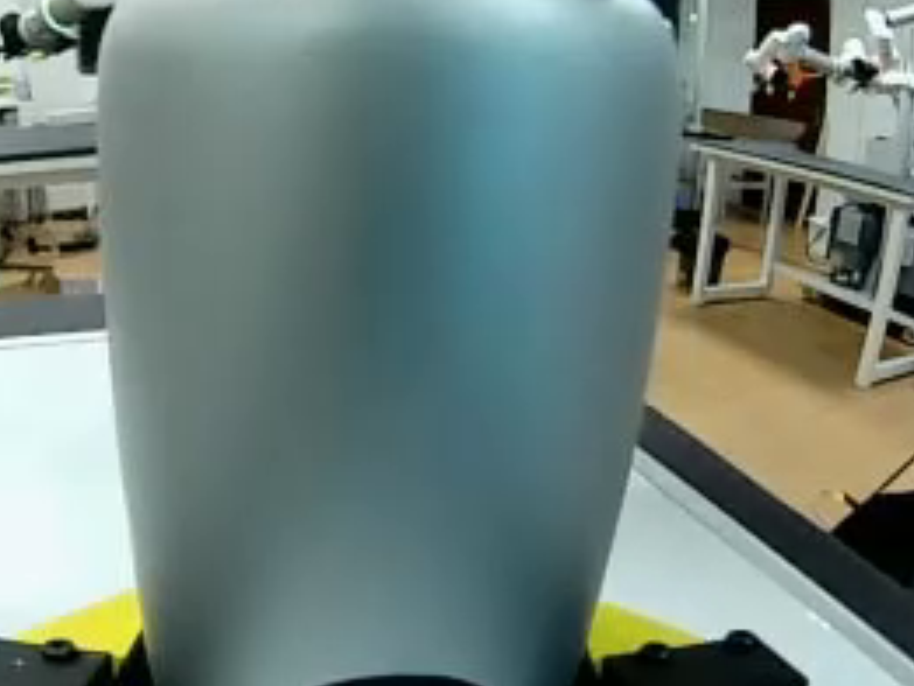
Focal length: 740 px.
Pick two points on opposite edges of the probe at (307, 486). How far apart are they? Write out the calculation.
Real span ≈ 5.3 cm
Edge pixels: (124, 486), (625, 486)
Span in the image = 625 - 124 = 501 px
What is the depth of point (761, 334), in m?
2.887
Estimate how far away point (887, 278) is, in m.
2.212
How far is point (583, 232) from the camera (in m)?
0.062
